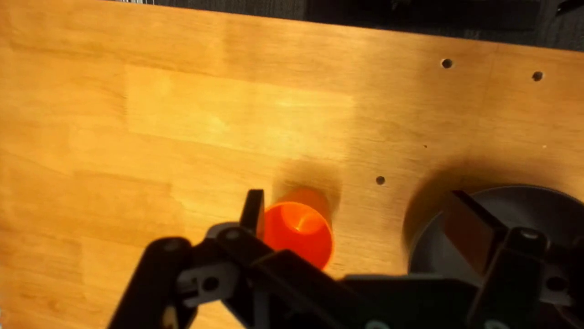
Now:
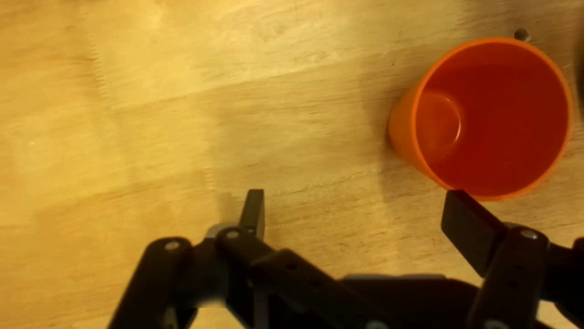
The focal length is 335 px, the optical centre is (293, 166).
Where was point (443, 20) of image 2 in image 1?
[334, 153]
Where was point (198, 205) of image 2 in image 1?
[162, 201]
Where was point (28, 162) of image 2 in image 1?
[76, 142]
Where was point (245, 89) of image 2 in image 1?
[206, 148]
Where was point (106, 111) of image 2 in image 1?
[125, 130]
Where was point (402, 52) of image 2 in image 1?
[303, 162]
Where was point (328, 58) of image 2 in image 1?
[259, 149]
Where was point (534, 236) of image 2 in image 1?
on the gripper
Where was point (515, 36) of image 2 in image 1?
[376, 180]
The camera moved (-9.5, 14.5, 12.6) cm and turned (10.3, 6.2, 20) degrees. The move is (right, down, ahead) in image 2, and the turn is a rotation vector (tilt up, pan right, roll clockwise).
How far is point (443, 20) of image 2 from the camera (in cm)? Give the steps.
Match in image 1: (334, 153)
Lens distortion: small
With the camera's turn undone = (334, 153) rotated by (-10.3, -6.2, -20) degrees = (302, 205)
Parallax in y = 205 - 20 = 185 px
Pixels from centre = 205 - 166 = 39 px
Depth = (focal length × move down - pixels from centre × move ahead) / parallax = (335 × 14.5 - 39 × 12.6) / 185 = (4857.5 - 491.4) / 185 = 4366.1 / 185 = 23.6 cm
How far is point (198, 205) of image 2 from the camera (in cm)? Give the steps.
Match in image 1: (162, 201)
Lens distortion: small
With the camera's turn undone = (162, 201) rotated by (-10.3, -6.2, -20) degrees = (144, 320)
Parallax in y = 320 - 205 = 115 px
Pixels from centre = 320 - 166 = 154 px
Depth = (focal length × move down - pixels from centre × move ahead) / parallax = (335 × 14.5 - 154 × 12.6) / 115 = (4857.5 - 1940.4) / 115 = 2917.1 / 115 = 25.4 cm
